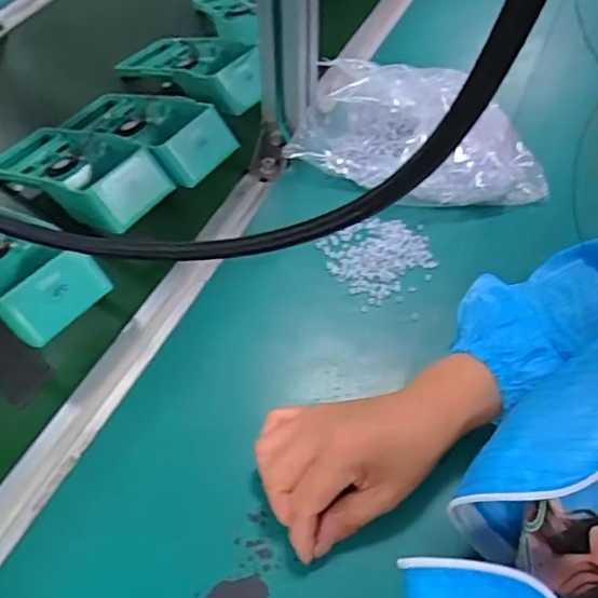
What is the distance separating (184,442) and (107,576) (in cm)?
9.7

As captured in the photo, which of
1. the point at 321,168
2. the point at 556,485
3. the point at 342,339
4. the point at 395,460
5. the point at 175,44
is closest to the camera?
the point at 556,485

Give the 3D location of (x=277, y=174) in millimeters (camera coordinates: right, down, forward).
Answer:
(-21, -122, 621)

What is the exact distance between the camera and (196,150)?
598 millimetres

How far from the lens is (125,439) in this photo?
44.4cm

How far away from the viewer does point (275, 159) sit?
2.044ft

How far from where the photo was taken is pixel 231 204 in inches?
23.43

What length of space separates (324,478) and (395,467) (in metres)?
0.05

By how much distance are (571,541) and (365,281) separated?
27.7 centimetres

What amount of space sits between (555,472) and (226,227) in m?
0.36

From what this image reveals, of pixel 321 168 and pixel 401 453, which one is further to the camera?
pixel 321 168

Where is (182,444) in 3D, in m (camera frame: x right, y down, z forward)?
(-0.081, 0.102, 0.443)

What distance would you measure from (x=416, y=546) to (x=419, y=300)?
0.667ft

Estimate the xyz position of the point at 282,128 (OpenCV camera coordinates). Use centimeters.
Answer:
(-1.6, -16.4, 61.1)

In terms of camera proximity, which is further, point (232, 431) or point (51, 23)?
point (51, 23)

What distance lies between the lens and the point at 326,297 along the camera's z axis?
1.729 feet

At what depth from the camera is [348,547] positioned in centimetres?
39.4

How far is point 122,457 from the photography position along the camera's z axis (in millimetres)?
437

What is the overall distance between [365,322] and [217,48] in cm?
39.0

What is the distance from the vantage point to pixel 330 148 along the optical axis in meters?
0.62

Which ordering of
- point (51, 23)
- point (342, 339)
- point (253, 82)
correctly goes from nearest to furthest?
point (342, 339)
point (253, 82)
point (51, 23)

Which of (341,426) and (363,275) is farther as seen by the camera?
(363,275)

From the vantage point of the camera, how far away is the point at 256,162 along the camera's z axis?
2.046 feet
